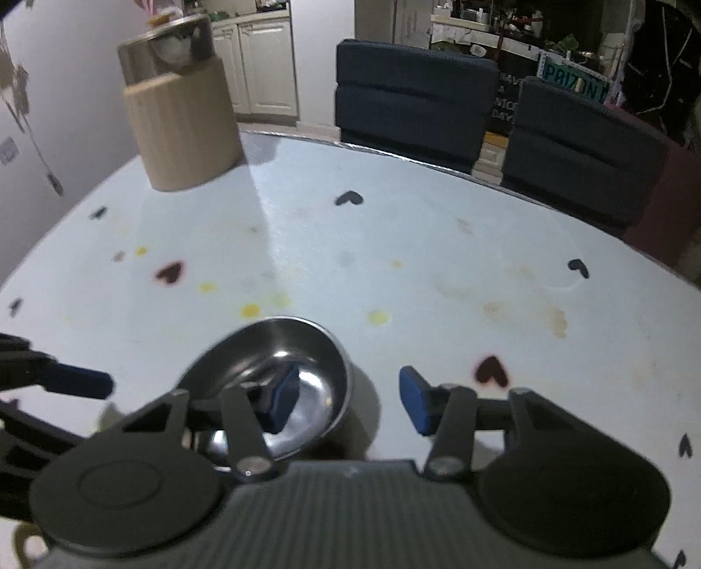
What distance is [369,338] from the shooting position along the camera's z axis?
24.7cm

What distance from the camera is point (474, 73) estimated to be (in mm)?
512

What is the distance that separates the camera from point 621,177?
0.494 metres

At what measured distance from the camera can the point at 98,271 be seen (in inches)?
11.74

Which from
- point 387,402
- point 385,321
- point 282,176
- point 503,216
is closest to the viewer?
point 387,402

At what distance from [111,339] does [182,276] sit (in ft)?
0.318

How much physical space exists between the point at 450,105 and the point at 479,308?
21.60 inches

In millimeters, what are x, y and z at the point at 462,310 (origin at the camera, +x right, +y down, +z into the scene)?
(91, 9, 261)

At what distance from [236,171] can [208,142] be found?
2.95 inches

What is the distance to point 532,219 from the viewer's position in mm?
336

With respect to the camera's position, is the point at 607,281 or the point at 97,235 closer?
the point at 607,281

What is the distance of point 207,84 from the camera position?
0.894ft

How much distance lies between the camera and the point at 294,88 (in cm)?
183.8

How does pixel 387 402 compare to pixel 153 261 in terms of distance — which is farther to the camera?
pixel 153 261

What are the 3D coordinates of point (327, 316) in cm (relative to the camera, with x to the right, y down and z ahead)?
(-2.0, 1.4, 26.0)

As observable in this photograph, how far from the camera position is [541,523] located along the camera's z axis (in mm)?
36

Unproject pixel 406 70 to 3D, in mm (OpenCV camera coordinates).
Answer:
(116, -495, 574)

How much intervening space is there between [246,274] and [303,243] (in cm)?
6.3

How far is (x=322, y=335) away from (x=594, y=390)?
0.745 feet

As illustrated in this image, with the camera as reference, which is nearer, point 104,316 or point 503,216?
point 104,316

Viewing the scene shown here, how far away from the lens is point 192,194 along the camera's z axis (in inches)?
14.68

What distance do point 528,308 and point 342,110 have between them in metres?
0.693

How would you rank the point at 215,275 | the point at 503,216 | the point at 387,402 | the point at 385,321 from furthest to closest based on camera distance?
the point at 503,216 > the point at 215,275 > the point at 385,321 > the point at 387,402
